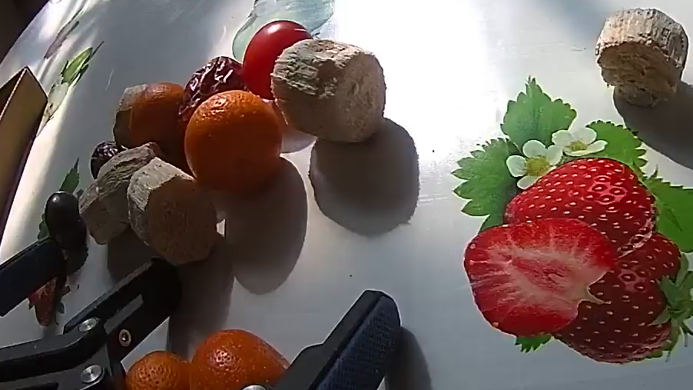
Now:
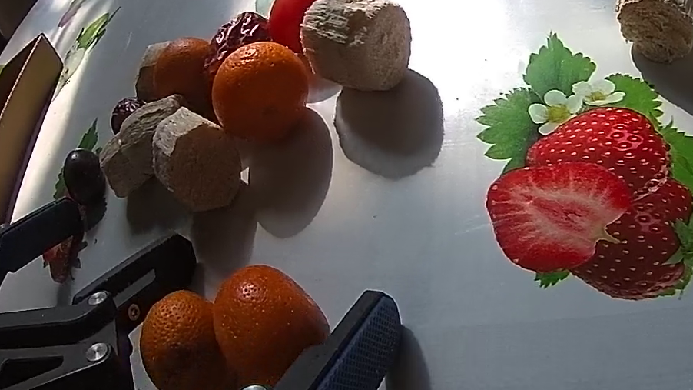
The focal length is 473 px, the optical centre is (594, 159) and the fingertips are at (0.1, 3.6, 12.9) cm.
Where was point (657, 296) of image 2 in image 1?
[643, 359]
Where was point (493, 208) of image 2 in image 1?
[471, 268]
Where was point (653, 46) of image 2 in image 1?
[635, 90]
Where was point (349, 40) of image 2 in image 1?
[320, 92]
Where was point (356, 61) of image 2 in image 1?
[327, 113]
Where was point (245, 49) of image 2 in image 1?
[216, 98]
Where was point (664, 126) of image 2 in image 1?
[648, 176]
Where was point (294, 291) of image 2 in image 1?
[269, 358]
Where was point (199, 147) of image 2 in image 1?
[173, 199]
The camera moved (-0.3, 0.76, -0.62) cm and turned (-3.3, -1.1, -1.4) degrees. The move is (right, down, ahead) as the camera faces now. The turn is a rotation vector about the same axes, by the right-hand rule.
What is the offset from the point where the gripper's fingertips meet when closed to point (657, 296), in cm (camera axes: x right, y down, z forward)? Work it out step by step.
Match in image 1: (643, 359)
Lens distortion: too large to triangulate
Estimated depth ≈ 11.6 cm
Right of the camera ≈ 1.6 cm
Down from the camera ≈ 3.5 cm
Offset = (right, down, depth) - fingertips = (1.6, 3.5, 11.6) - (0.1, 3.6, 12.9) = (1.5, -0.1, -1.3) cm
Is that point where the fingertips would close? yes
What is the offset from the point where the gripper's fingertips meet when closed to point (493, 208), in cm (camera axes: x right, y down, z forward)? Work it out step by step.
Match in image 1: (471, 268)
Lens distortion: too large to triangulate
Estimated depth ≈ 13.0 cm
Right of the camera = (x - centre x) × depth / focal length = (493 - 594) × 13.0 / 473 = -2.8 cm
Down from the camera = (y - centre y) × depth / focal length = (208 - 159) × 13.0 / 473 = 1.3 cm
Offset = (right, down, depth) - fingertips = (-2.8, 1.3, 13.0) - (0.1, 3.6, 12.9) = (-2.9, -2.3, 0.1) cm
Is that point where the fingertips would close? no
